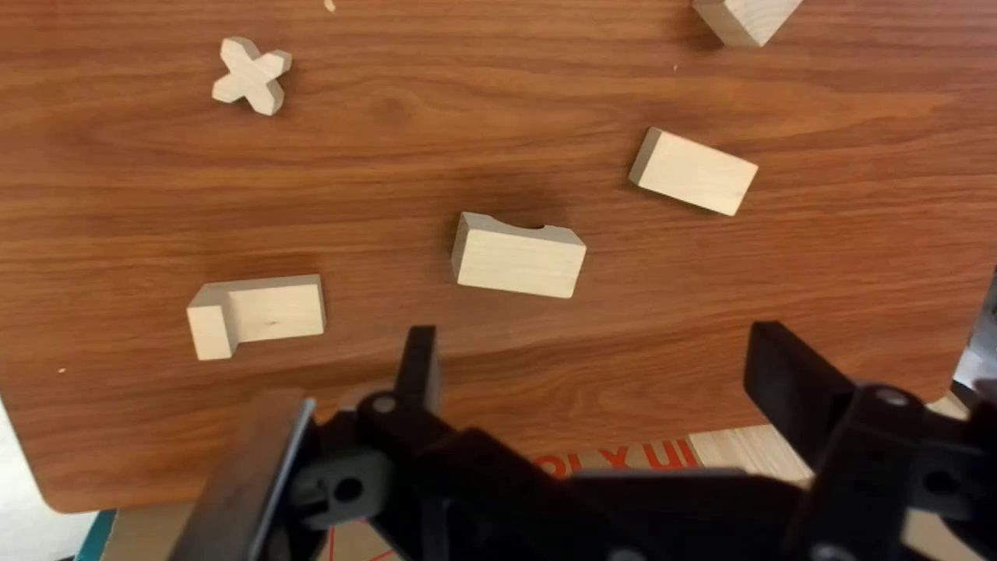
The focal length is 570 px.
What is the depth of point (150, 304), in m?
0.302
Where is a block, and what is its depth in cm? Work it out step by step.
Position in the image: (683, 170)
Opposite edges: (638, 154), (745, 192)
Size in pixels = √((745 - 638)² + (192 - 154)²) = 114 px
Real size ≈ 6.2 cm
Depth = focal length × real size / size in pixels = 570 × 6.2 / 114 = 31.0 cm
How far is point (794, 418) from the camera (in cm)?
13.7
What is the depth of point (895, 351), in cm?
39.8
